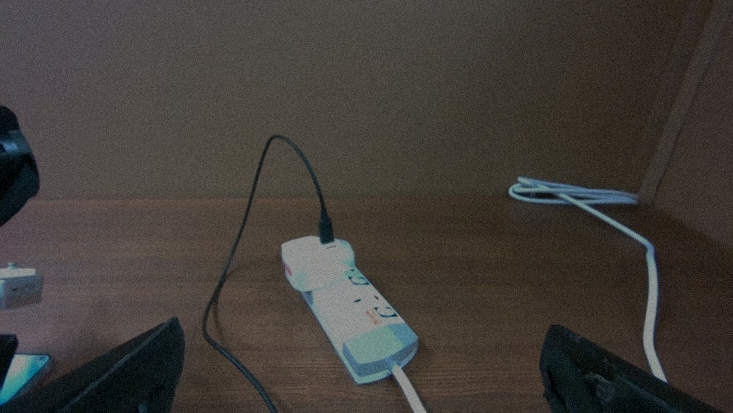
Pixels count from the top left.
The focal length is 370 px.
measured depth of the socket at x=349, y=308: 35 cm
